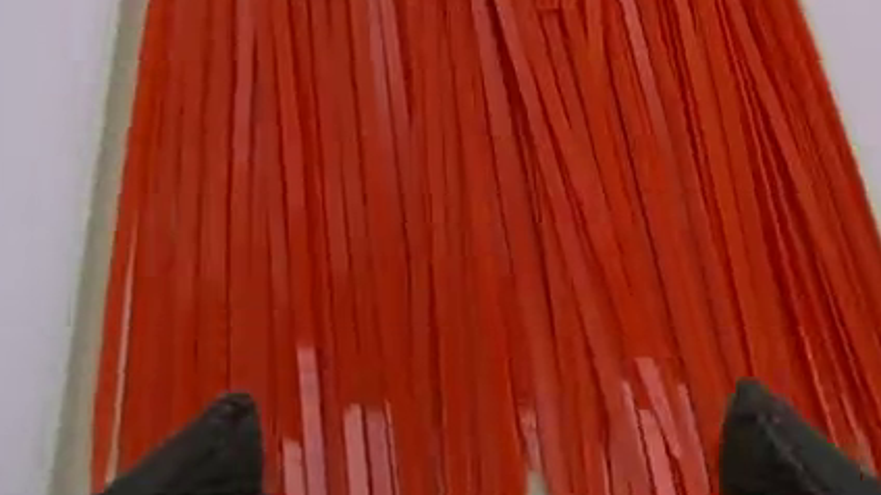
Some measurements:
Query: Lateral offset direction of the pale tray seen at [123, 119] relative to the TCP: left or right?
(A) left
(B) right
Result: A
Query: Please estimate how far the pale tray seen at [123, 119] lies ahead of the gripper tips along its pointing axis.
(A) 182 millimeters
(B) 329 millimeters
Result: A
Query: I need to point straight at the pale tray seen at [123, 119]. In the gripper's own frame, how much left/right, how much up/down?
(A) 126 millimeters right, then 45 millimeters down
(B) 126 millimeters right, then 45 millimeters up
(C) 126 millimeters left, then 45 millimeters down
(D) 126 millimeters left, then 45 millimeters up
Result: C
